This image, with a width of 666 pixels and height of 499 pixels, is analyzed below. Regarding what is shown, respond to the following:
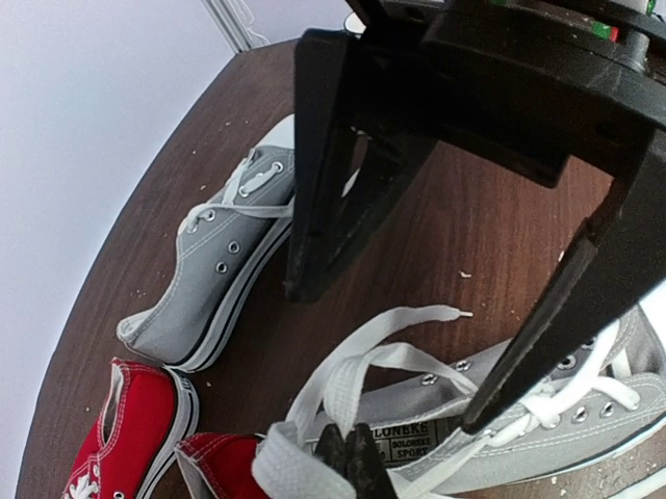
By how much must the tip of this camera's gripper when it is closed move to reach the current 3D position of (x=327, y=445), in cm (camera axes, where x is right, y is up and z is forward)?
(-0.5, 0.5, -1.1)

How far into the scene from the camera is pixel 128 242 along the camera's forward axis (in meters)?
0.384

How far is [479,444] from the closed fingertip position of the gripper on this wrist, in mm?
64

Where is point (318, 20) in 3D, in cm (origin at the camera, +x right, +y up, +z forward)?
(-4.2, 43.1, 52.8)

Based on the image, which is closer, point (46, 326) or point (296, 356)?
point (296, 356)

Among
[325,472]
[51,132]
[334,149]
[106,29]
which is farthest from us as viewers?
[106,29]

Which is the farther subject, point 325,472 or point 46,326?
point 46,326

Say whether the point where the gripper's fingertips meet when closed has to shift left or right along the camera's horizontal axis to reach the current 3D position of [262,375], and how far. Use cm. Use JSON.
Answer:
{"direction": "left", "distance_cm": 5.8}

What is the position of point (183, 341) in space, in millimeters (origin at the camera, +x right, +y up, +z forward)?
(-113, -58, 227)

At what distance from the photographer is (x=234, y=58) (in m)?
0.554

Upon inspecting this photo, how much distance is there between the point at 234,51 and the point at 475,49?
0.693 metres

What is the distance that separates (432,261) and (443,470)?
14.4 centimetres

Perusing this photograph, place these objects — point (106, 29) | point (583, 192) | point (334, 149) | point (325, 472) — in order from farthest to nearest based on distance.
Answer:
point (106, 29), point (583, 192), point (334, 149), point (325, 472)

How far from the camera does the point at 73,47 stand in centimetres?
32.6

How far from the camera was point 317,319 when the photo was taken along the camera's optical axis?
245mm

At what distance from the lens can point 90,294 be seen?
0.368 meters

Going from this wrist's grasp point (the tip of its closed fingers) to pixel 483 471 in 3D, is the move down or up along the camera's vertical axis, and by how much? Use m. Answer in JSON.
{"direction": "down", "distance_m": 0.042}

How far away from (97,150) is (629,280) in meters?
0.558

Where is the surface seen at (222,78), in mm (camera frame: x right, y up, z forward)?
(-207, 313, 524)

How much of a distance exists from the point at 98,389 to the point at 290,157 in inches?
12.05

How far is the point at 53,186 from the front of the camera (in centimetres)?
35.1

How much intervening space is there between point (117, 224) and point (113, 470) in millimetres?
348

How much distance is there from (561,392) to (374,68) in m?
0.137

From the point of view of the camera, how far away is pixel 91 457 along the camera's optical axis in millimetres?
191

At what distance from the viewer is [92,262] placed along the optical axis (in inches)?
16.00

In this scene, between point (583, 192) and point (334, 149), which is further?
point (583, 192)

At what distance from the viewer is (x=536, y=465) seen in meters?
0.124
